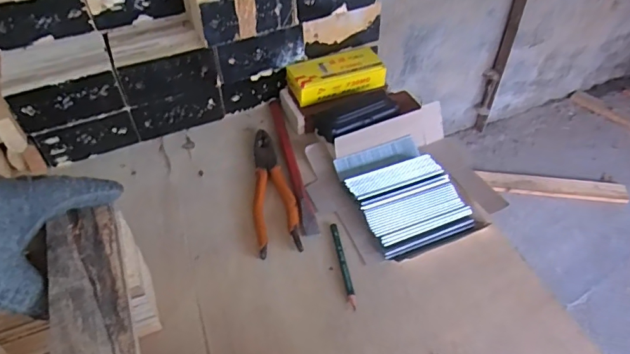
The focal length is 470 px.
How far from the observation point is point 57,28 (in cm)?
59.6

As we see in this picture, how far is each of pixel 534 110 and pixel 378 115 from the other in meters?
1.203

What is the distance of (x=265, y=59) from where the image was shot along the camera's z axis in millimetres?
628

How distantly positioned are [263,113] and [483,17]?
0.824 meters

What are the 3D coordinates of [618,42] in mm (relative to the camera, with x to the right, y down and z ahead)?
(979, -434, 1513)

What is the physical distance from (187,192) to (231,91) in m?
0.159

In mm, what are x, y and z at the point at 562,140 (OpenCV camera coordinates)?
(780, -115, 1478)

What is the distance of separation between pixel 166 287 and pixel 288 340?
0.138 meters

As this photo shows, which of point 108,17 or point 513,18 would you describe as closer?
point 108,17

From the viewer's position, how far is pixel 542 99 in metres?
1.558

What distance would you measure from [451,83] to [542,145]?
0.388 metres

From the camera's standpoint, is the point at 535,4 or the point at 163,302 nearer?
the point at 163,302

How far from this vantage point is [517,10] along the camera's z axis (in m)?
1.219

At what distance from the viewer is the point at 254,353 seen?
43.8 cm

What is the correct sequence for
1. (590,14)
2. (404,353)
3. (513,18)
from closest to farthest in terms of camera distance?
(404,353) → (513,18) → (590,14)

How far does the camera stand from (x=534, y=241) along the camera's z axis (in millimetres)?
1217

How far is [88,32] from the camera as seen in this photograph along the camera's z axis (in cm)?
61.1

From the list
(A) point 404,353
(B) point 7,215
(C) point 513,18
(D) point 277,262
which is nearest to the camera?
(B) point 7,215

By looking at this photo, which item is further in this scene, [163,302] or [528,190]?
[528,190]

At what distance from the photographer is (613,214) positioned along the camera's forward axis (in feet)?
4.122

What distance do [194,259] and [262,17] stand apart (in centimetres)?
30.6

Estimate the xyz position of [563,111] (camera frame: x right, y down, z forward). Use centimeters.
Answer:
(82.5, -21.8, 155.5)

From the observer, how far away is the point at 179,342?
0.443m
